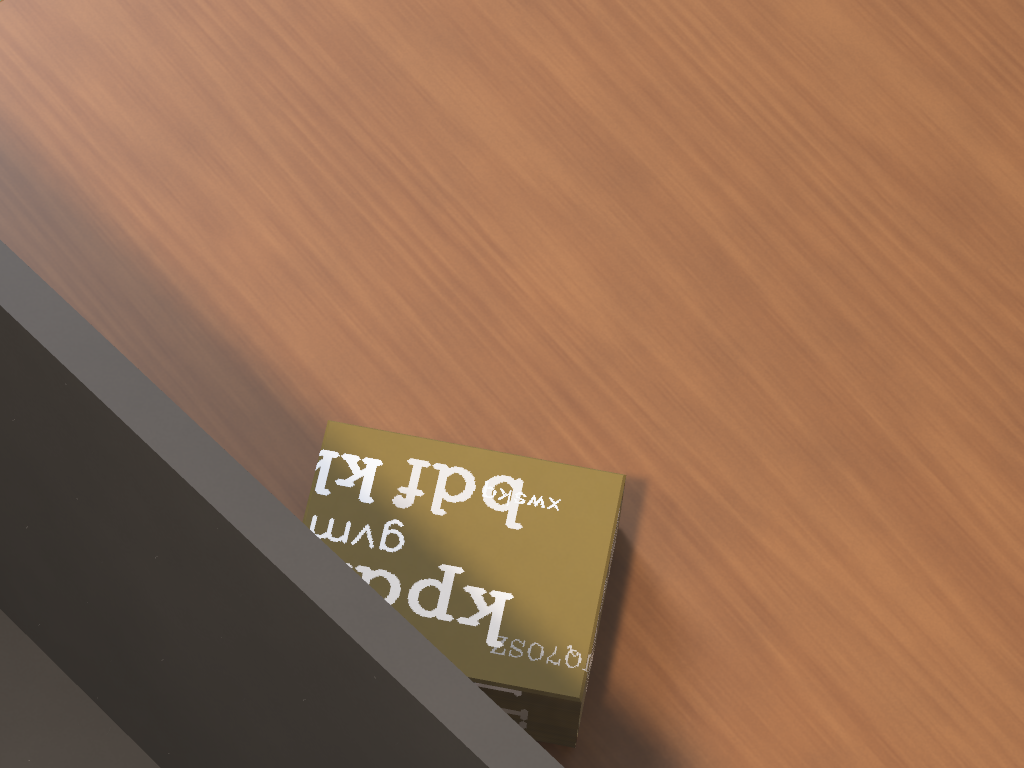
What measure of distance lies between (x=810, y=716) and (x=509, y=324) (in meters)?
0.147

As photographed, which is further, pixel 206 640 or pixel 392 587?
pixel 392 587

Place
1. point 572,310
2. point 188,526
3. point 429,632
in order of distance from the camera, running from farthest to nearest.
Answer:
1. point 572,310
2. point 429,632
3. point 188,526

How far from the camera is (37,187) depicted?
1.069 meters

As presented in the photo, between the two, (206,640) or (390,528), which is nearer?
(206,640)

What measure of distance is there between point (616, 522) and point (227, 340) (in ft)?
0.432

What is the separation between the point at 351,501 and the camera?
98.6cm

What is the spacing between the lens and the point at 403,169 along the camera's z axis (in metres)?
1.079

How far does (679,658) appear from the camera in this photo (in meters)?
0.997

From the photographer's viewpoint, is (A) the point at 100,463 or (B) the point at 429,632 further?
(B) the point at 429,632

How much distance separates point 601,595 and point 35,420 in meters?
0.175

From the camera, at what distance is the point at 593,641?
3.177 ft

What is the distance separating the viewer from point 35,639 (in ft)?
3.229

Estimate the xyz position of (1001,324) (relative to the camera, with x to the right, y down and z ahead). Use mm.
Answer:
(140, -17, 1060)

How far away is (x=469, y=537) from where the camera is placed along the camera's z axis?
982mm

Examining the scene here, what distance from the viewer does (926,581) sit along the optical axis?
1.014m

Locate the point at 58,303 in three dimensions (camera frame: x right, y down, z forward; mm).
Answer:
(-104, -18, 846)

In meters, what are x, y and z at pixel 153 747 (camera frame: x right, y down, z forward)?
(-0.093, 0.095, 0.963)

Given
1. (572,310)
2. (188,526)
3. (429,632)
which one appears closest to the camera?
(188,526)

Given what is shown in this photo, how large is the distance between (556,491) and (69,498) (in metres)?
0.155

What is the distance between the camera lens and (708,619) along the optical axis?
3.295ft

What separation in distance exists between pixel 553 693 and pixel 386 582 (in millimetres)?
54

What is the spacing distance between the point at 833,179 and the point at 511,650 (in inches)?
7.87
